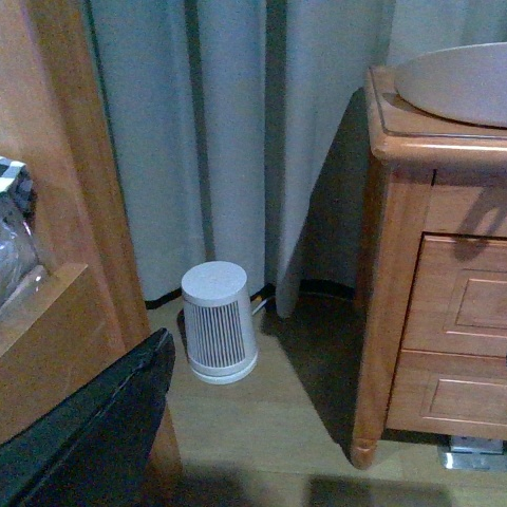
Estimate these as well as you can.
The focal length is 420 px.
I'm wondering whether the small white ribbed canister is less wide than 5 cm.
A. No
B. Yes
A.
If you measured the small white ribbed canister with a tape, what would you get along its longest side?
A. 22.6 cm
B. 6.9 cm
C. 12.5 cm
A.
Let me know the depth of the small white ribbed canister.
A. 73.2 cm
B. 40.0 cm
A.
